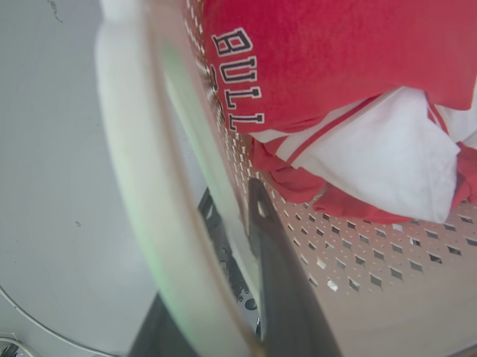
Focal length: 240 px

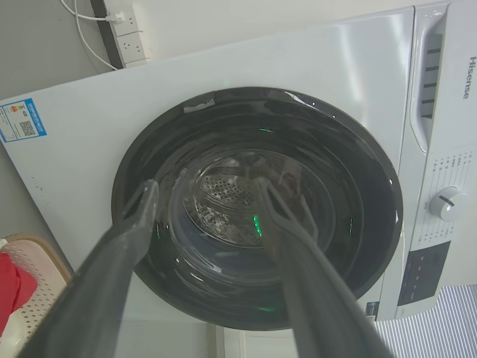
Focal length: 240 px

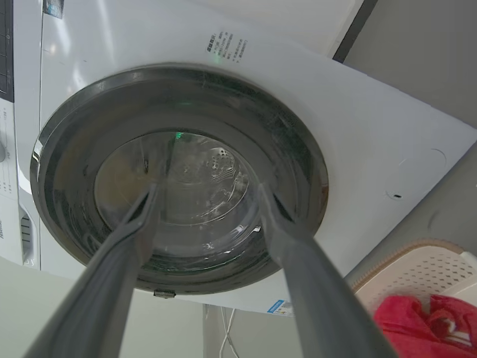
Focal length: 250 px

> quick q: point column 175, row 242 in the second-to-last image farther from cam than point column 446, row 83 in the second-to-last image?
Yes
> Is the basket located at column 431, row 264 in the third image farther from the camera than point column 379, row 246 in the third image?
No
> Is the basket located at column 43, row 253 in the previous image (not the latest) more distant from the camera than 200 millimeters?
Yes
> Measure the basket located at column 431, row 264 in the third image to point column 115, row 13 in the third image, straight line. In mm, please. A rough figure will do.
The distance is about 580 millimeters.
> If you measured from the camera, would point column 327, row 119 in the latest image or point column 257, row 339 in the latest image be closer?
Pretty sure it's point column 327, row 119 in the latest image.
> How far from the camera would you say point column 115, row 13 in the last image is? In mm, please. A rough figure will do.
Its depth is about 277 millimeters.
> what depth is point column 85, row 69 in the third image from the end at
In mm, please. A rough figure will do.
392 millimeters.
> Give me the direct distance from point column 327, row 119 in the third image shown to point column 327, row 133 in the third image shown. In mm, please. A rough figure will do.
Looks like 26 millimeters.
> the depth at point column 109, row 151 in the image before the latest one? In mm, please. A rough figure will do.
Its depth is about 426 millimeters.
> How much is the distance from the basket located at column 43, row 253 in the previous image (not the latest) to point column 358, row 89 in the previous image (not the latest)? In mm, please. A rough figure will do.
Close to 593 millimeters.
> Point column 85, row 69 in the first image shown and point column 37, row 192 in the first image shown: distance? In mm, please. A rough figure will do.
Approximately 252 millimeters.
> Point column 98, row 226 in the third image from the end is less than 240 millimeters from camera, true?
No
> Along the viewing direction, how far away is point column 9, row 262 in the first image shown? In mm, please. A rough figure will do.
490 millimeters or so.
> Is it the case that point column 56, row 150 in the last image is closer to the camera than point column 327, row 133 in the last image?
Yes
